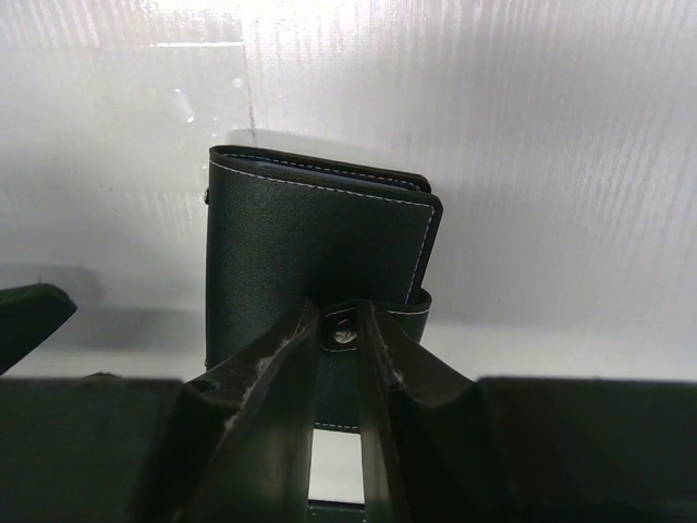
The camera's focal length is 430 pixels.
What's the depth of the spot at 337,277 in this frame? Roughly is fine. Tell me briefly.
Answer:
The distance between the lens and the spot at 337,277 is 6 in.
The spot at 554,67 nearer to the lens than the spot at 634,326? Write 1 for yes and 0 for no.
Answer:
1
Say the depth of the spot at 113,16. Roughly is fine. Tell me briefly.
Answer:
The camera is separated from the spot at 113,16 by 5 in.
Let me know the depth of the spot at 381,266. Roughly is fine. Tell me briefly.
Answer:
The z-distance from the camera to the spot at 381,266 is 6 in.
